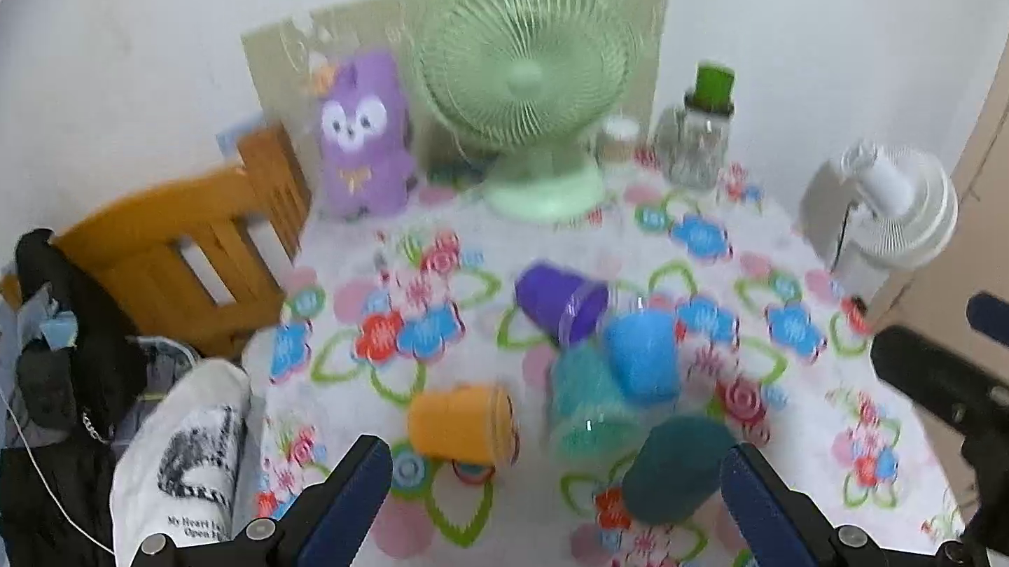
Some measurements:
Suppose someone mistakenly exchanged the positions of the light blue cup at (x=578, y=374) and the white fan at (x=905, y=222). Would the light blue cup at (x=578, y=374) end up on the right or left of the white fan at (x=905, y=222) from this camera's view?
right

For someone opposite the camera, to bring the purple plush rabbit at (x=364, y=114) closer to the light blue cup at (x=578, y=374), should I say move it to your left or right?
left

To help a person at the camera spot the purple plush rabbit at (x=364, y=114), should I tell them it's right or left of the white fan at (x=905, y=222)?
left

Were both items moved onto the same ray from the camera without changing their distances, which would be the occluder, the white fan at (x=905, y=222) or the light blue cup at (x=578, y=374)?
the light blue cup

